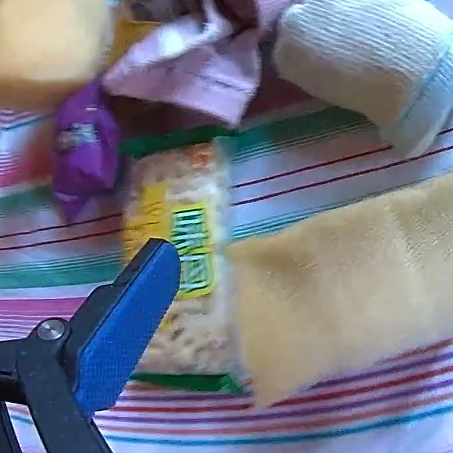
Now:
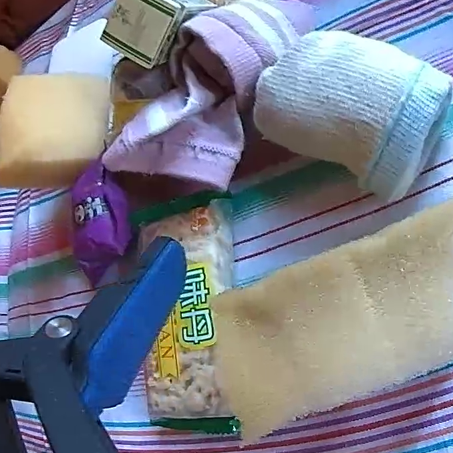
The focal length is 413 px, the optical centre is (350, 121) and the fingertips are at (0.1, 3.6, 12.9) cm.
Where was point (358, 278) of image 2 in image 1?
[398, 228]
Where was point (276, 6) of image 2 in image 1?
out of view
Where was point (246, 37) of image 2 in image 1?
out of view
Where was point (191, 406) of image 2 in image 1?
[176, 361]
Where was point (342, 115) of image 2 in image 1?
[376, 62]
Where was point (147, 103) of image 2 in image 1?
[158, 26]
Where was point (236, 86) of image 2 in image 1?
[259, 19]
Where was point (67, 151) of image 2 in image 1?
[59, 71]
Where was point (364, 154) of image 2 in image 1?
[393, 105]
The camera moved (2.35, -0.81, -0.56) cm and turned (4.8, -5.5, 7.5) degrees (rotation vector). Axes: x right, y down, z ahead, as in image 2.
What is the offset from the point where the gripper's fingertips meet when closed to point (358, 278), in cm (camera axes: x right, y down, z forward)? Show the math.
Same point in image 1: (398, 228)
Lens distortion: small
Corrected for the turn = (398, 228) rotated by (-4.8, 5.5, -7.5) degrees = (457, 258)
Disparity in x = 457 - 358 = 99 px
Pixels from centre = 457 - 350 = 107 px
Depth = (focal length * move right - pixels from centre * move ahead) / disparity = (413 * 2.35 - 107 * (-0.56)) / 99 = (970.55 - (-59.92)) / 99 = 1030.47 / 99 = 10.4 cm
Right of the camera = (x - centre x) * depth / focal length = (358 - 350) * 10.4 / 413 = 0.2 cm
Down from the camera = (y - centre y) * depth / focal length = (278 - 121) * 10.4 / 413 = 4.0 cm
Offset = (right, down, depth) - fingertips = (0.2, 4.0, 10.4) - (0.1, 3.6, 12.9) = (0.1, 0.4, -2.5) cm
Would closing now pinch that exact spot? maybe
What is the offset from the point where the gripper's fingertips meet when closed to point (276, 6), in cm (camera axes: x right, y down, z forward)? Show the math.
Same point in image 1: out of view, so can't triangulate
Estimated depth: about 19.9 cm
Right of the camera: about -3.7 cm
Down from the camera: about -5.8 cm
Offset = (right, down, depth) - fingertips = (-3.7, -5.8, 19.9) - (0.1, 3.6, 12.9) = (-3.8, -9.4, 7.0) cm
Would closing now pinch that exact spot? no
